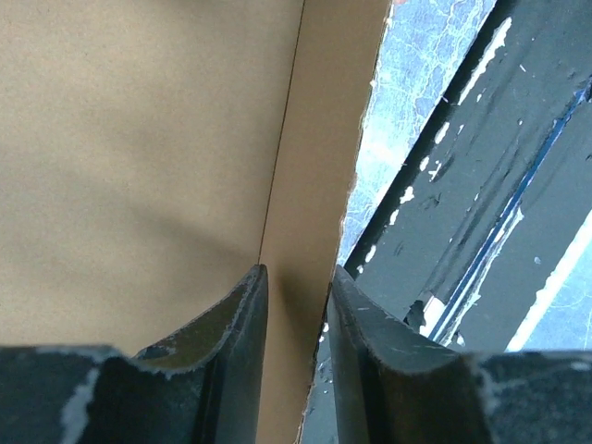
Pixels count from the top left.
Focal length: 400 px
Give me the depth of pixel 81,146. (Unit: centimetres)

I'd estimate 14.5 centimetres.

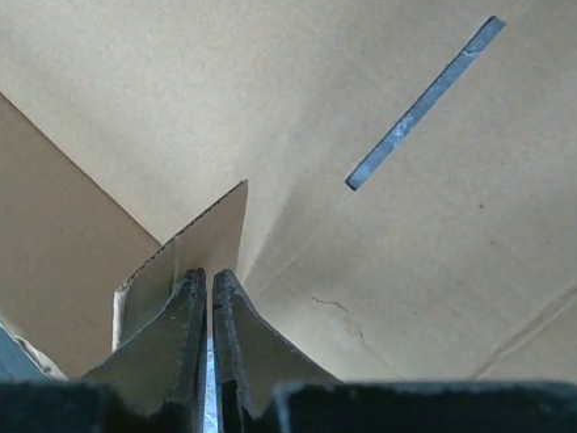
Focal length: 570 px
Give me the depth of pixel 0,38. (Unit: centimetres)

I'd estimate 19.7 centimetres.

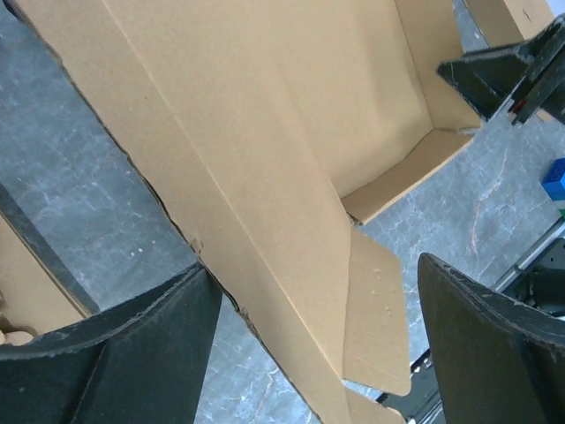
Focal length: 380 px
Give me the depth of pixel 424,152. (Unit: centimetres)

I'd estimate 43.0 centimetres.

